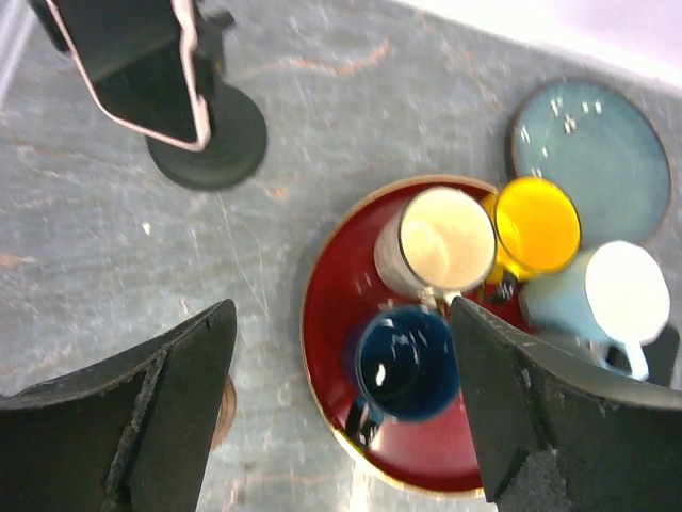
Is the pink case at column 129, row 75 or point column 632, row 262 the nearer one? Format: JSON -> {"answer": "pink case at column 129, row 75"}
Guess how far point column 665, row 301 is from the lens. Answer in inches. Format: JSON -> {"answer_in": 13.7}
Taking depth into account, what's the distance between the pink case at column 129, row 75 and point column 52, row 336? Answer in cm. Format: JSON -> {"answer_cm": 23.6}
